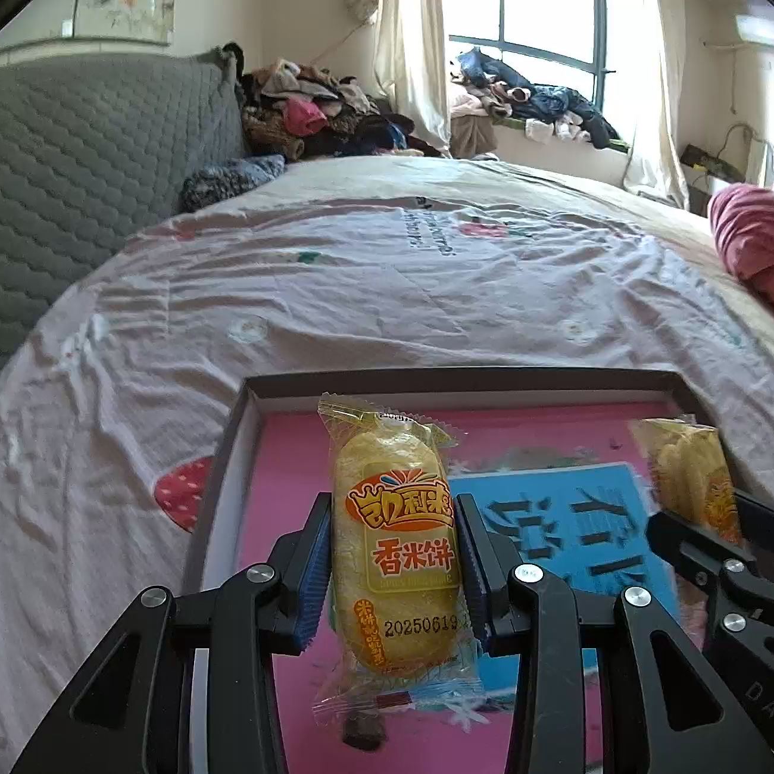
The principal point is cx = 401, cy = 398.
Input: Roughly where is the yellow rice-cake packet relative to the camera, in m? Use x right, y down, z forward for the axes and give x, y, z.
Output: -0.001, 0.036, 0.099
